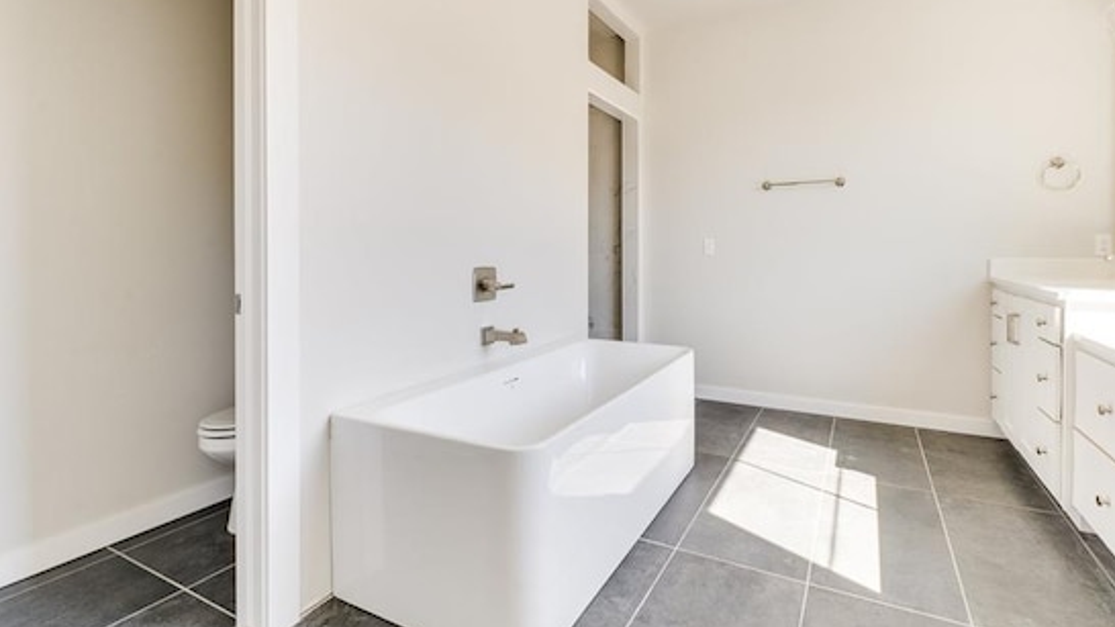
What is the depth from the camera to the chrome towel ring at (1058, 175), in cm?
266.2
